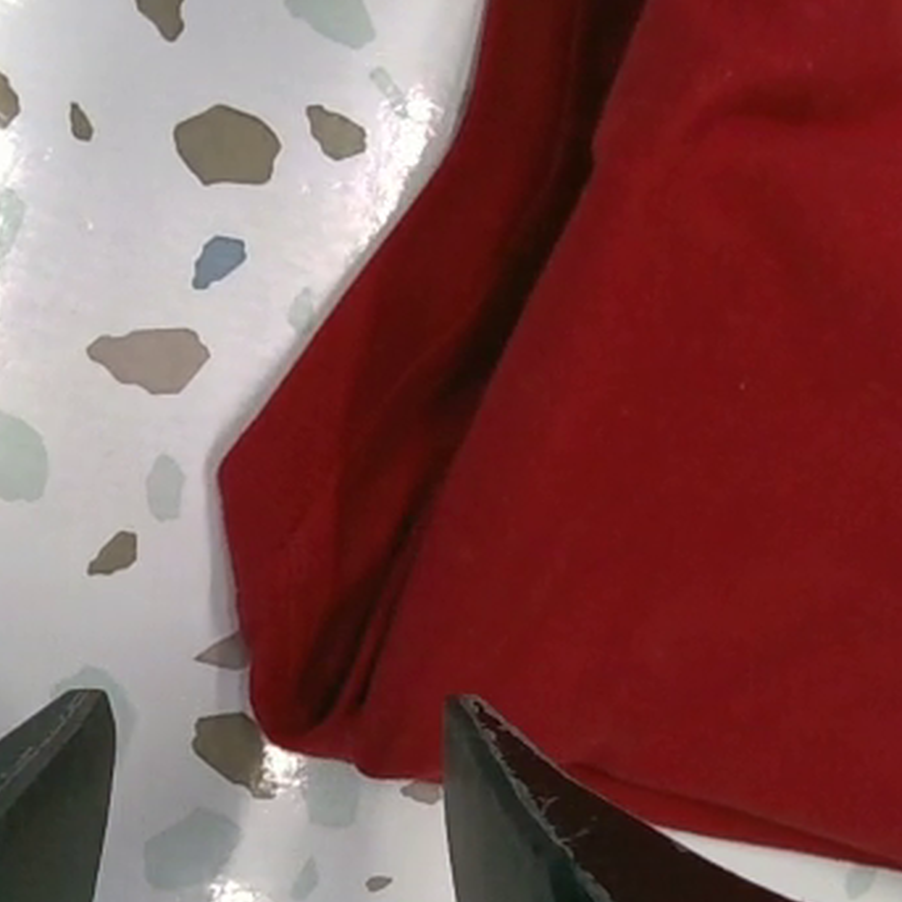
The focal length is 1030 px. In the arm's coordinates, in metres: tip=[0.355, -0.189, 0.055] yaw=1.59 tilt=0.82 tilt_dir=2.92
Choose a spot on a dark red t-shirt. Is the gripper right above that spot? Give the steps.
Dark red t-shirt: pixel (787, 379)
Spot straight below the gripper: (223, 664)
Offset right in the picture ≈ 0.107 m
Offset up in the picture ≈ 0.055 m
Picture right, in the arm's axes = (cos(yaw), sin(yaw)) = (cos(1.59), sin(1.59)) = (-0.019, 1.000)
Picture up, in the arm's axes = (-sin(yaw), cos(yaw)) = (-1.000, -0.019)
Move = offset right * picture right + offset up * picture up = 0.107 * (-0.019, 1.000) + 0.055 * (-1.000, -0.019) = (-0.057, 0.106) m
Target = tip + move = (0.355, -0.189) + (-0.057, 0.106) = (0.298, -0.083) m
Distance to move = sqrt((-0.057)^2 + 0.106^2) = 0.120 m
Lined up (within 0.02 m)? 0.120 >= 0.02, so no
